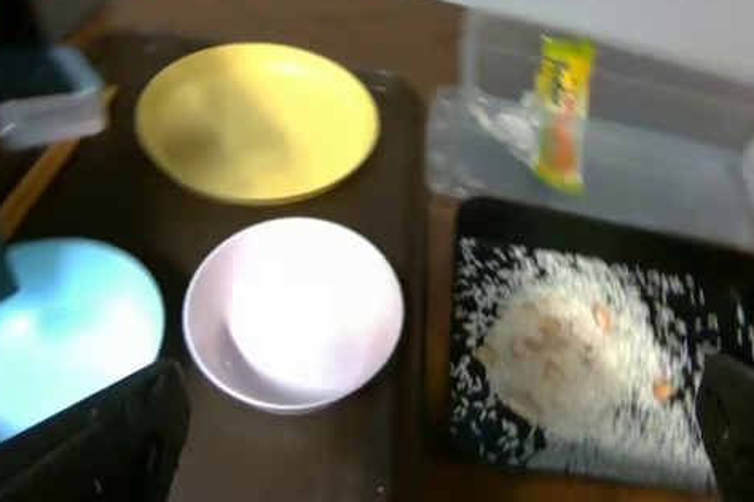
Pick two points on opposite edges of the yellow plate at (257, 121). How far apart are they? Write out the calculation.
Real size ~ 18.8 cm
Edges: (136, 124), (378, 124)
Size in pixels = 378 - 136 = 242 px
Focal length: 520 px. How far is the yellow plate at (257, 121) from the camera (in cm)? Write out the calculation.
Depth = focal length * real size / size in pixels = 520 * 18.8 / 242 = 40.4 cm
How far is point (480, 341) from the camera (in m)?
0.352
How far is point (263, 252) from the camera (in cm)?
32.4
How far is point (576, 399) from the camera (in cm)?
33.9
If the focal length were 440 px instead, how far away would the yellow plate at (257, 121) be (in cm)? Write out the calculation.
Depth = focal length * real size / size in pixels = 440 * 18.8 / 242 = 34.2 cm
